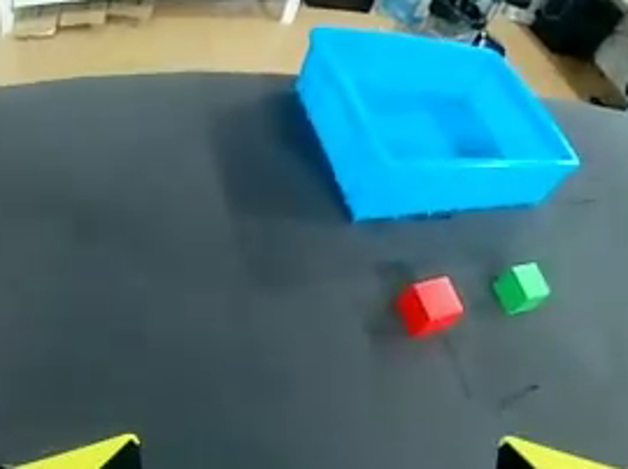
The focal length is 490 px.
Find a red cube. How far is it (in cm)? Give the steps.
Pixel: (431, 305)
Edge pixels: (402, 317), (458, 294)
Size in the image = √((458 - 402)² + (317 - 294)²) = 61 px
Actual size ≈ 4.2 cm
Depth = focal length · actual size / size in the image = 490 · 4.2 / 61 = 33.7 cm
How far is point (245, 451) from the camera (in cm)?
26.0
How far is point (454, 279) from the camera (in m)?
0.38
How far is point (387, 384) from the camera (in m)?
0.31
